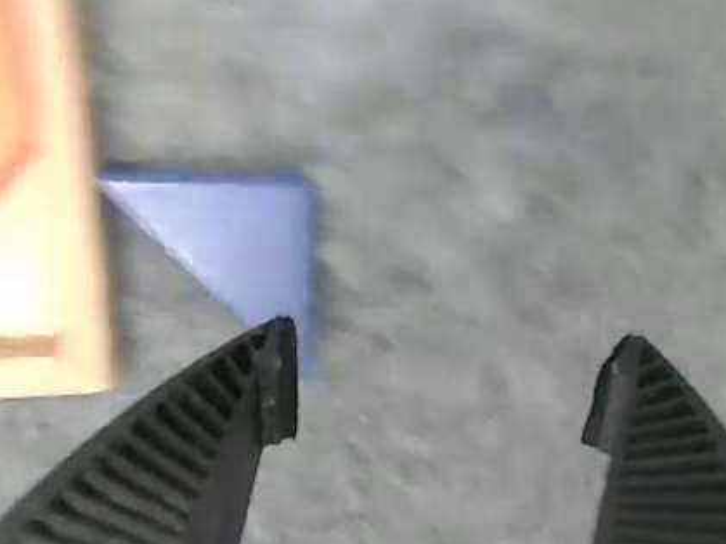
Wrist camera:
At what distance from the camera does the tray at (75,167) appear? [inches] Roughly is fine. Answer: Roughly 7 inches.
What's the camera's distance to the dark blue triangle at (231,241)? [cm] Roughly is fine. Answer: Roughly 18 centimetres.
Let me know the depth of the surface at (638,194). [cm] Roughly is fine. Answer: Roughly 19 centimetres.
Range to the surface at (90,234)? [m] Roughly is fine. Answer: Roughly 0.18 metres.
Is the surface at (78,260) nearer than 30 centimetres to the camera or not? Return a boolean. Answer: True
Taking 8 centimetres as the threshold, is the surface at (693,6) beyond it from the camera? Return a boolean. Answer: True
